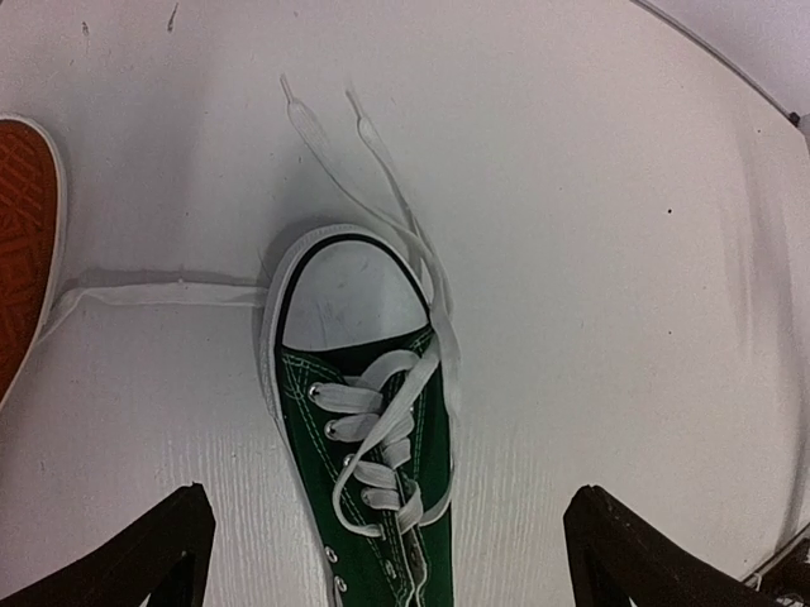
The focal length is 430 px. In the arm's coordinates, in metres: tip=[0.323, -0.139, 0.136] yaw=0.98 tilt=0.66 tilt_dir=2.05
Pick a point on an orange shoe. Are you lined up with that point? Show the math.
Orange shoe: at (32, 170)
Where the gripper would land if lowered vertically: (325, 441)
Error right in the image ~ -0.152 m
Error up in the image ~ 0.121 m
Image right, in the arm's axes = (cos(yaw), sin(yaw)) = (cos(0.98), sin(0.98)) = (0.557, 0.830)
Image up, in the arm's axes = (-sin(yaw), cos(yaw)) = (-0.830, 0.557)
Move = error right * image right + error up * image up = -0.152 * (0.557, 0.830) + 0.121 * (-0.830, 0.557) = (-0.185, -0.059) m
Goal = tip + move = (0.323, -0.139) + (-0.185, -0.059) = (0.138, -0.198) m
Distance to move = sqrt((-0.185)**2 + (-0.059)**2) = 0.194 m
Lined up (within 0.02 m)? 0.194 >= 0.02, so no
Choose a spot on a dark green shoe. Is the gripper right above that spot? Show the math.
Dark green shoe: at (349, 342)
Where the gripper would land if lowered vertically: (325, 441)
Error right in the image ~ 0.012 m
Error up in the image ~ 0.043 m
Image right, in the arm's axes = (cos(yaw), sin(yaw)) = (cos(0.98), sin(0.98)) = (0.557, 0.830)
Image up, in the arm's axes = (-sin(yaw), cos(yaw)) = (-0.830, 0.557)
Move = error right * image right + error up * image up = 0.012 * (0.557, 0.830) + 0.043 * (-0.830, 0.557) = (-0.029, 0.034) m
Goal = tip + move = (0.323, -0.139) + (-0.029, 0.034) = (0.294, -0.105) m
Distance to move = sqrt((-0.029)**2 + 0.034**2) = 0.045 m
Lined up (within 0.02 m)? 0.045 >= 0.02, so no
